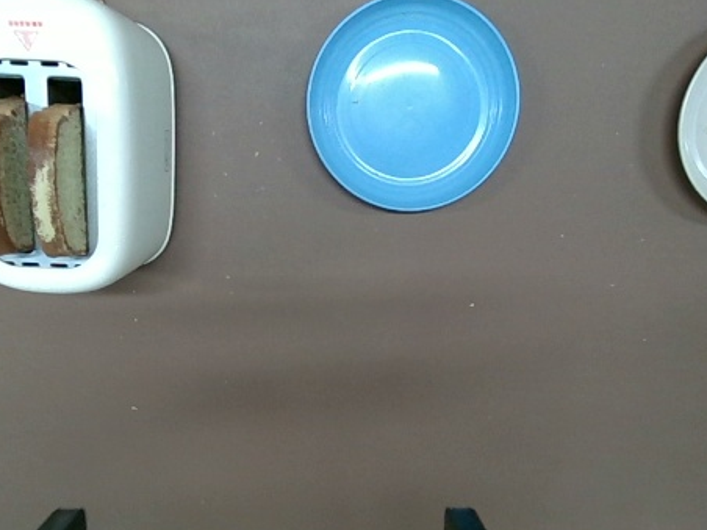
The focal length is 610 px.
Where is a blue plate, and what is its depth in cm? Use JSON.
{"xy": [413, 89], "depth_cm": 57.8}
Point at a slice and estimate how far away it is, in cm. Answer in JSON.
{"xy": [55, 135], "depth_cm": 39.9}
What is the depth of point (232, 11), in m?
0.569
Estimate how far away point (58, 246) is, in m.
0.419
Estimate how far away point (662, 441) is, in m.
0.674
